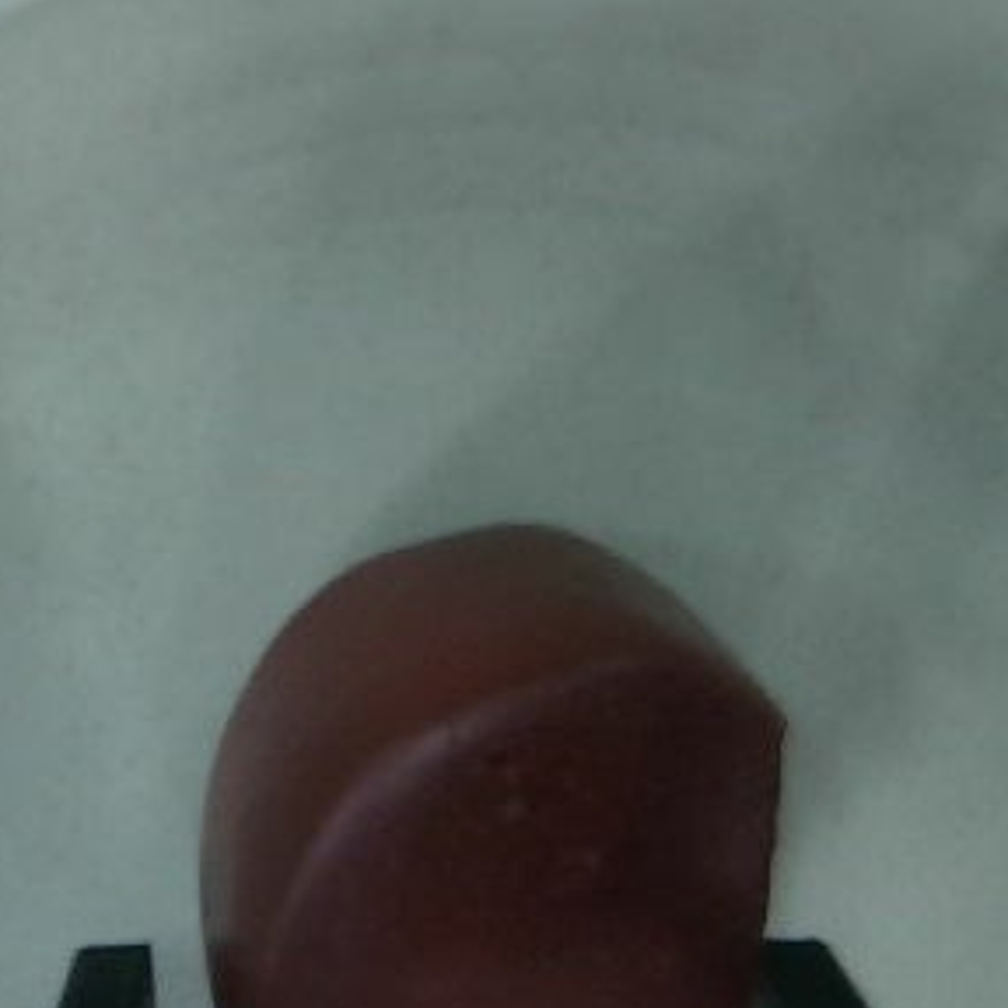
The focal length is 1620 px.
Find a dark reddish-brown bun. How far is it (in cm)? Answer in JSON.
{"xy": [488, 925], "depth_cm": 11.8}
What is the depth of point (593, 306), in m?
0.145
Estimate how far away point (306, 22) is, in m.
0.124
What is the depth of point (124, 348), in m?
0.141
